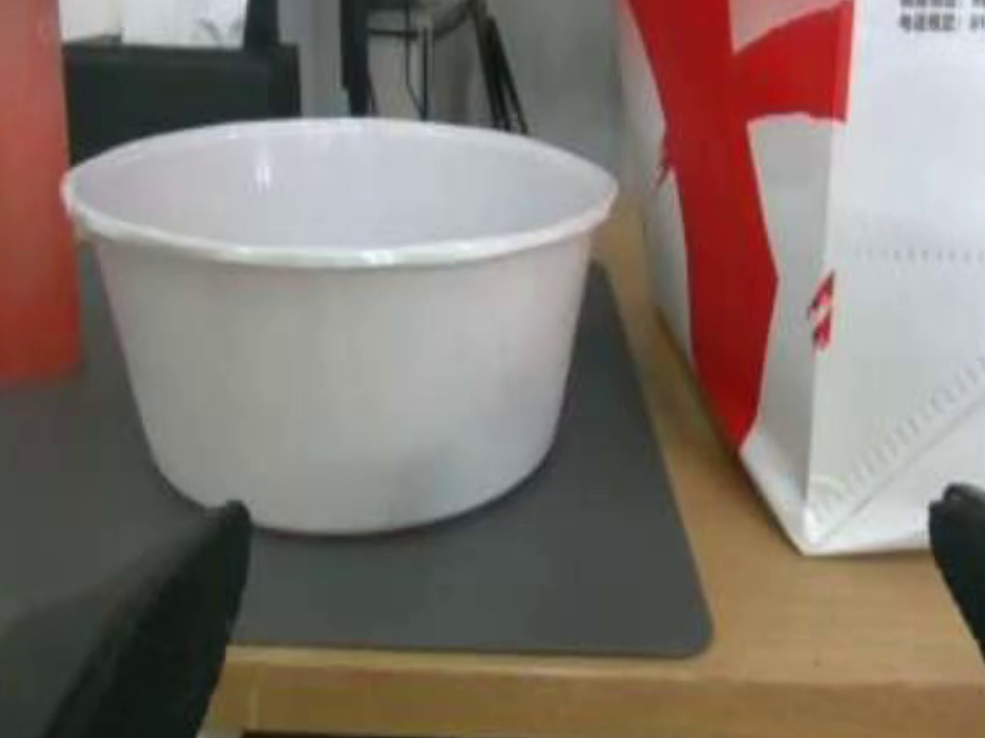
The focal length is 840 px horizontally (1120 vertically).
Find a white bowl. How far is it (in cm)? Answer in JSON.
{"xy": [346, 294], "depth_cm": 28.2}
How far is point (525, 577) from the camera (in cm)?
31.3
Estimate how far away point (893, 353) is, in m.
0.323
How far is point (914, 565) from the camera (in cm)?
33.9
